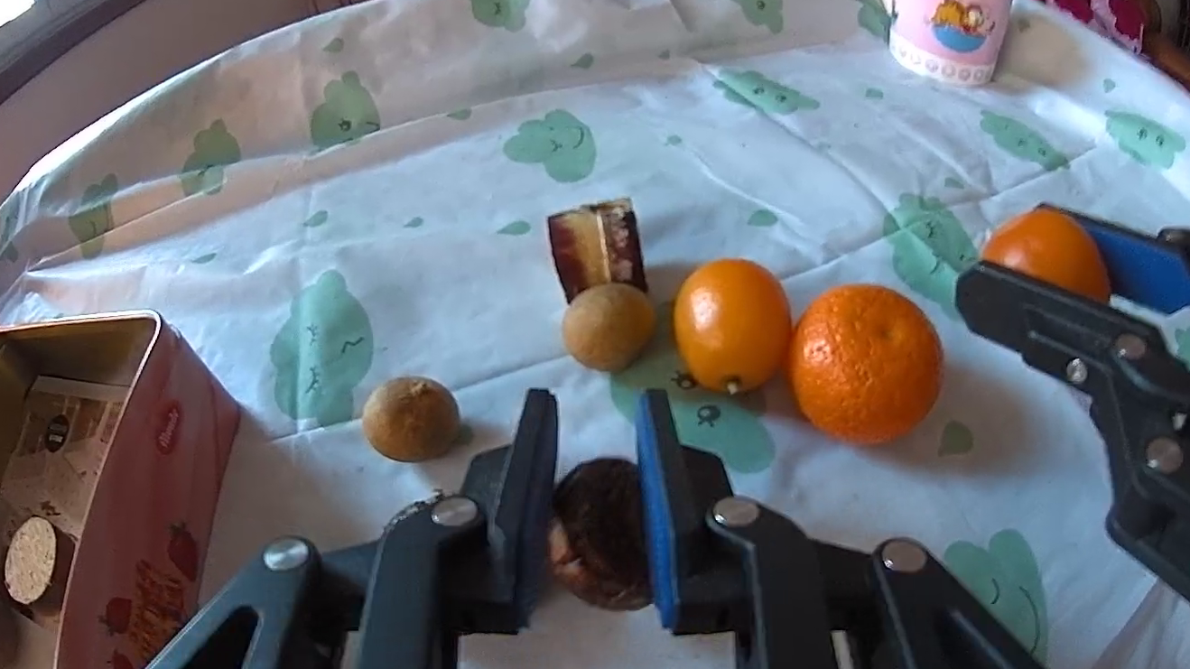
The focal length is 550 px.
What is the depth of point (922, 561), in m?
0.061
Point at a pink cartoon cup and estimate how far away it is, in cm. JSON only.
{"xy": [950, 3], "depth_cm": 27.3}
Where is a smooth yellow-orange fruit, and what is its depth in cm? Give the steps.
Location: (734, 317)
Opposite edges: (732, 259), (732, 393)
Size in the image = 393 − 259 = 134 px
True size ≈ 3.8 cm
Depth = focal length × true size ÷ size in the image = 550 × 3.8 ÷ 134 = 15.6 cm
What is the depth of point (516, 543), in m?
0.074
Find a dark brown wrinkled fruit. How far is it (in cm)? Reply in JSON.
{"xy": [593, 536], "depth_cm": 10.3}
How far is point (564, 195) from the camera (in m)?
0.239
